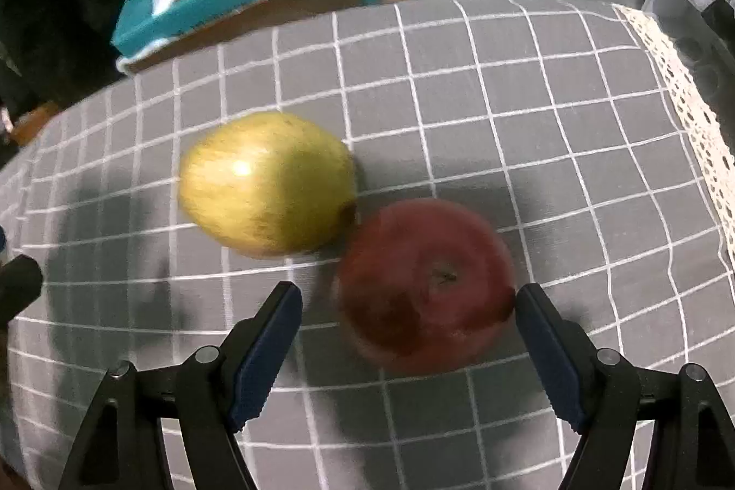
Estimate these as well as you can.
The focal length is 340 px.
Q: Poking the red apple at <423, 280> so it drifts away from the yellow pear at <268, 185>: right or left side, as the camera sees it?
A) left B) right
A: A) left
Q: Sorting the red apple at <423, 280> and the yellow pear at <268, 185> by pixel row counted from the top, smallest first, which ends up first in the list: the red apple at <423, 280> or the yellow pear at <268, 185>?
A) the yellow pear B) the red apple
A: A) the yellow pear
Q: If this photo were flipped top to bottom, would the red apple at <423, 280> appear to the left or right of the yellow pear at <268, 185>?
A) left B) right
A: B) right
